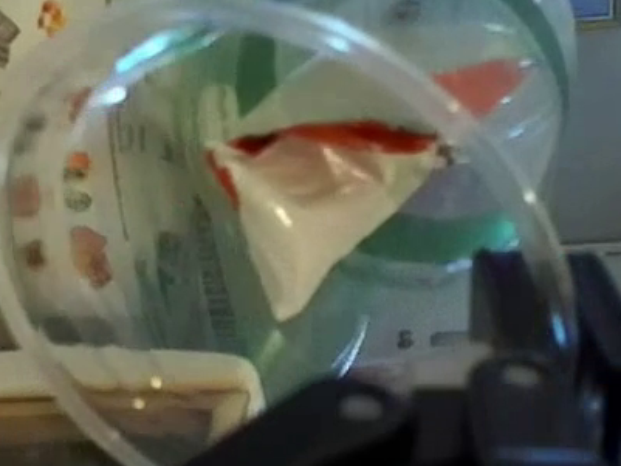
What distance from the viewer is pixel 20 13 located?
504 millimetres

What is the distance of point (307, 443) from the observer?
0.114 meters

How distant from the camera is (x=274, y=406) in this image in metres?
0.121

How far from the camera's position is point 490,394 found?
0.408 ft

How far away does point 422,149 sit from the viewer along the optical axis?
0.179 m

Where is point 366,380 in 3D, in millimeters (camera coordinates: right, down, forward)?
(6, 16, 124)

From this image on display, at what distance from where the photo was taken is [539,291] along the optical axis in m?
0.153

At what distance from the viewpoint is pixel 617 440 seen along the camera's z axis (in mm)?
134

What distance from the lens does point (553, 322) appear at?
145mm

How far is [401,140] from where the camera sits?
0.588ft
